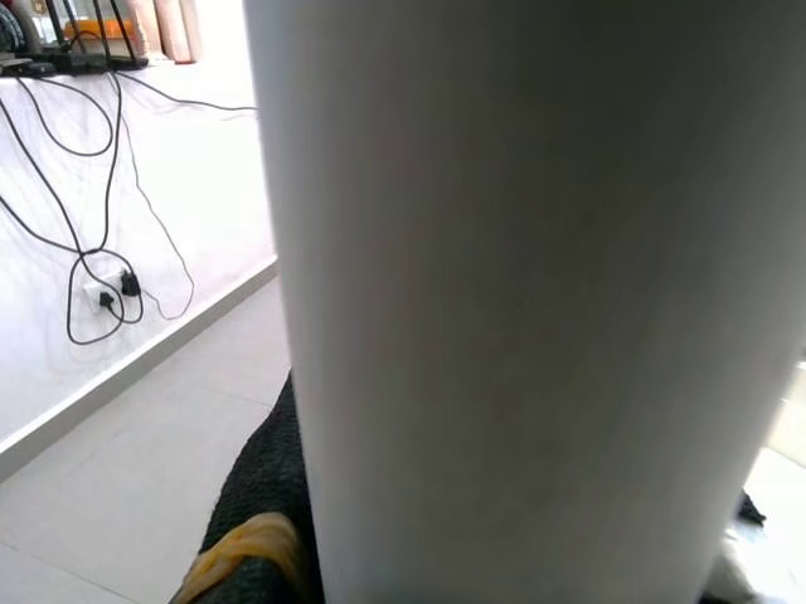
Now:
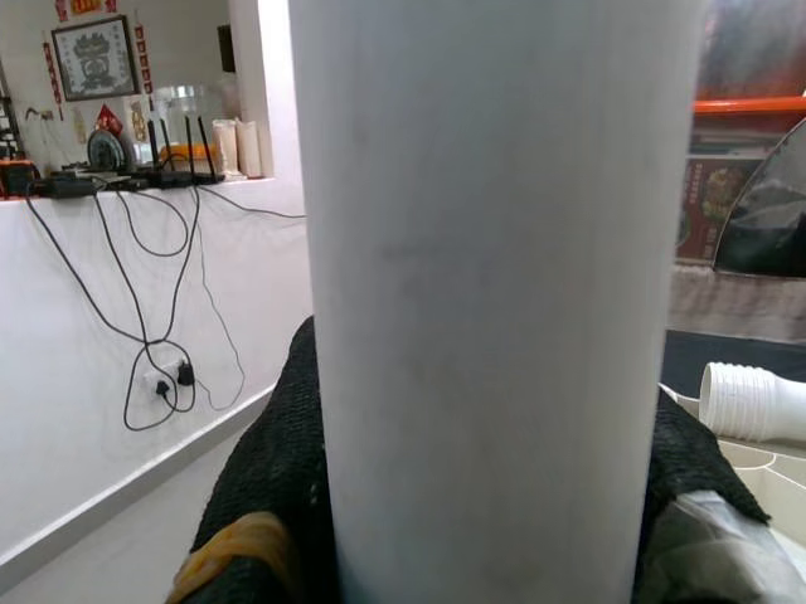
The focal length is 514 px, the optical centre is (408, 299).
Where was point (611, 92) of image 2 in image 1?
out of view
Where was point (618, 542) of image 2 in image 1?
out of view
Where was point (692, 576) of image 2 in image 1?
out of view
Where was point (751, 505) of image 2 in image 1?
on the gripper
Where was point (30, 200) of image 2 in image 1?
out of view
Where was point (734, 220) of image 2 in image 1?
hidden
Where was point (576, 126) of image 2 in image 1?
out of view
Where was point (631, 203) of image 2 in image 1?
out of view
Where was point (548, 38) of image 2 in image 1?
out of view
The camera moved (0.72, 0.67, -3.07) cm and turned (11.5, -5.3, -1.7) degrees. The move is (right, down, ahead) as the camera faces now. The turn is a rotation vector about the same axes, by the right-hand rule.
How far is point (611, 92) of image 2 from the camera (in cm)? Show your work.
In image 1: out of view, so can't triangulate
Depth ≈ 5.1 cm
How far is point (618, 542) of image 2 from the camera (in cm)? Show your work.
In image 1: out of view, so can't triangulate
Depth ≈ 6.1 cm
